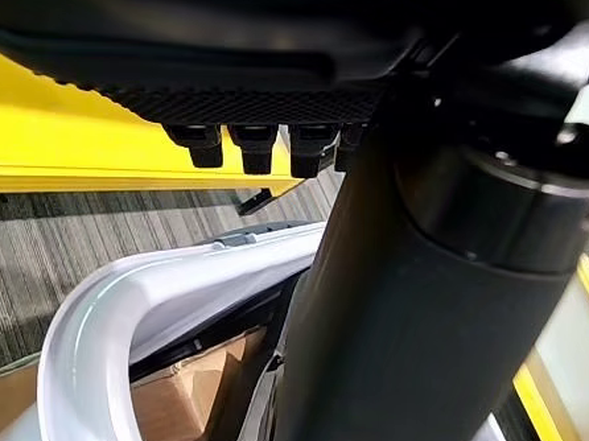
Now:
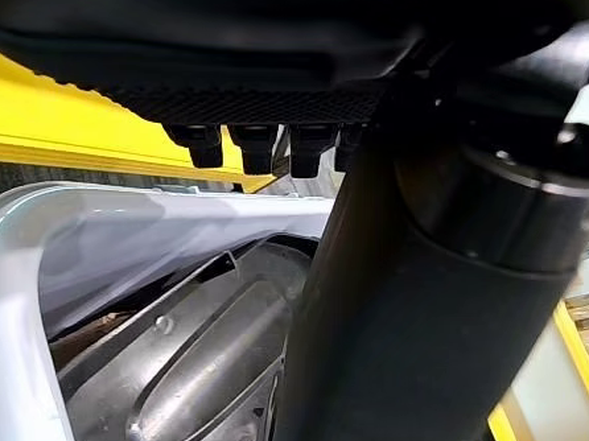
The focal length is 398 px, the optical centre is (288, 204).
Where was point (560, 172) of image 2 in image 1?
on the gripper
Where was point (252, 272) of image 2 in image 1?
hidden
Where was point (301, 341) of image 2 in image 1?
on the gripper
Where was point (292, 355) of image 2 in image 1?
on the gripper
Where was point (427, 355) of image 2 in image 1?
on the gripper
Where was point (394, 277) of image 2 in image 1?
on the gripper
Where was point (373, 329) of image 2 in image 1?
on the gripper
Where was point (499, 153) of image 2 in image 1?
on the gripper
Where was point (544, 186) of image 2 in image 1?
on the gripper
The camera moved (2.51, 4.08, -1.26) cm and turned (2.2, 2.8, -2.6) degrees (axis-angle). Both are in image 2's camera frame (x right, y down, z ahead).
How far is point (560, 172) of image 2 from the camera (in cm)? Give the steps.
In image 1: it moves with the camera, so can't triangulate
Depth ≈ 5.6 cm
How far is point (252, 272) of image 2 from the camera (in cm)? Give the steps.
In image 1: hidden, so can't triangulate
Depth ≈ 33.8 cm
